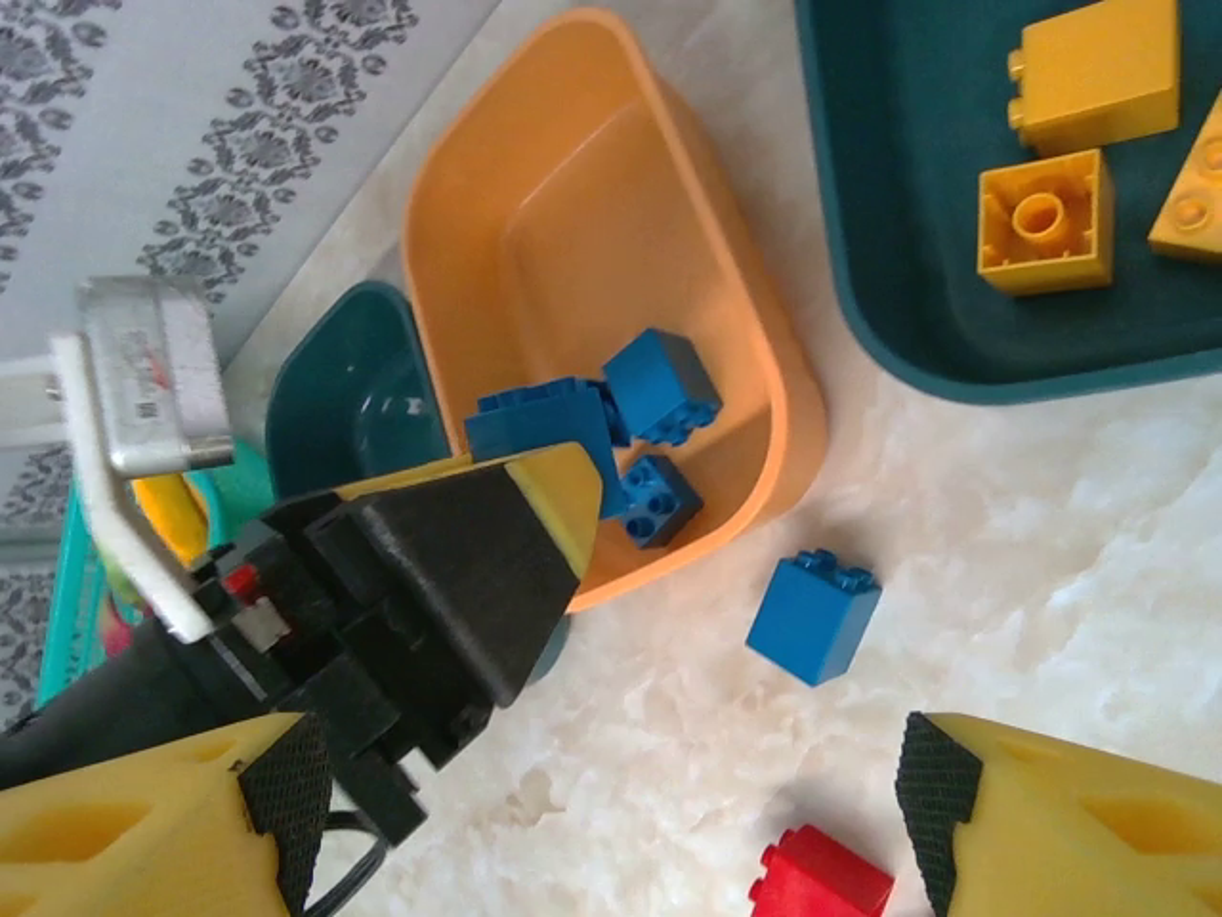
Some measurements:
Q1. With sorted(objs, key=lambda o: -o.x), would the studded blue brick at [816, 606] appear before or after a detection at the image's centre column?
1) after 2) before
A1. 2

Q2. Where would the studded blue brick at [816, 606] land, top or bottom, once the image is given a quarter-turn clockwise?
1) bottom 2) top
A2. 1

